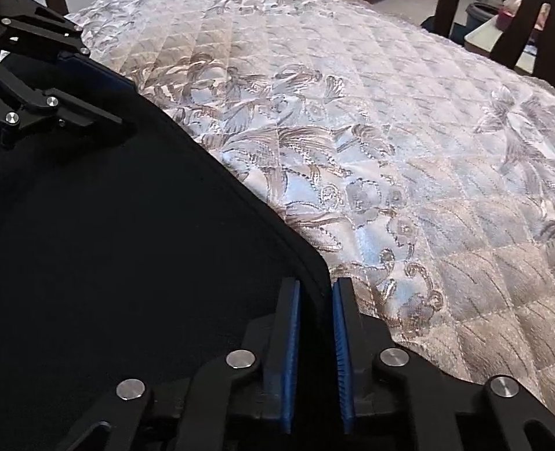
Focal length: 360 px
What's the range from the camera to pixel (98, 253)? Answer in a sentence.
The z-distance from the camera to pixel (98, 253) is 14.3 cm.

How far is pixel (430, 280) from me, looking through this camera? Answer in a sentence.
The camera sees pixel (430, 280) at a depth of 13.1 cm.

At what distance from the camera does pixel (20, 159) appear? Answer in a sentence.
Looking through the camera, pixel (20, 159) is about 18.0 cm away.

Work out how far pixel (20, 159) is from pixel (146, 65). Answer in a sentence.
Pixel (146, 65) lies at a distance from pixel (20, 159) of about 11.8 cm.

